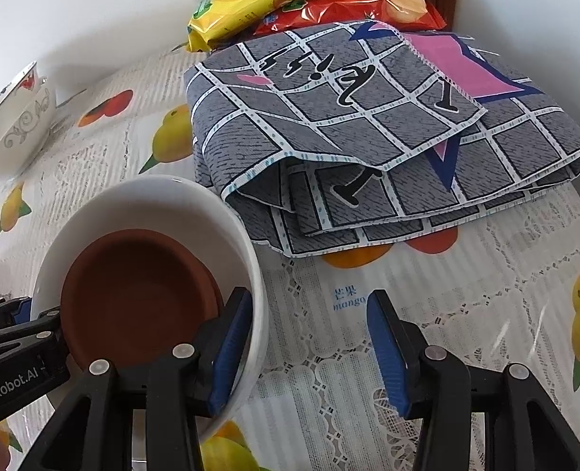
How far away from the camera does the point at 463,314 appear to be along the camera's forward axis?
0.129 meters

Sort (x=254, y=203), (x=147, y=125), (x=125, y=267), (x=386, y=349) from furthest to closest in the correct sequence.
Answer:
1. (x=147, y=125)
2. (x=254, y=203)
3. (x=125, y=267)
4. (x=386, y=349)

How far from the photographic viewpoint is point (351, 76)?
7.02 inches

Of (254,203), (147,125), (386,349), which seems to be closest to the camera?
(386,349)

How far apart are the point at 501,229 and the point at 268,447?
179 mm

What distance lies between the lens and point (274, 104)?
0.501ft

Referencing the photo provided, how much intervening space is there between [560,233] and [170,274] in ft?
0.766

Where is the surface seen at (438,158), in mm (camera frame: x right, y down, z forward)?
(86, -44, 151)

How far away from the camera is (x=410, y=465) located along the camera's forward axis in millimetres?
98

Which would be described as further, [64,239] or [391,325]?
[64,239]

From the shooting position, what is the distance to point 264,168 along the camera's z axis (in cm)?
10.0

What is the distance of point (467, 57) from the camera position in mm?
166

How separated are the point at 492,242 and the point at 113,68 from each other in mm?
522

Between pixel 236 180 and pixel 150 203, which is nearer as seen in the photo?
pixel 236 180

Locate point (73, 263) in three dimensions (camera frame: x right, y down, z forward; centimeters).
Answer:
(-10.1, 1.4, 10.9)

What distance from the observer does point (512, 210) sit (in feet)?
0.488

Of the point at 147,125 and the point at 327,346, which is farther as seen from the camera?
the point at 147,125

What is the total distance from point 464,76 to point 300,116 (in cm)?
12.7

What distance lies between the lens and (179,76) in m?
0.283

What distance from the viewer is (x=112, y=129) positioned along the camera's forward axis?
25.2cm

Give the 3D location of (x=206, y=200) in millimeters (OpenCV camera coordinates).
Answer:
(-34, -14, 113)

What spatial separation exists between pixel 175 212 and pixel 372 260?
102 mm

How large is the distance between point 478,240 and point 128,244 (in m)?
0.183
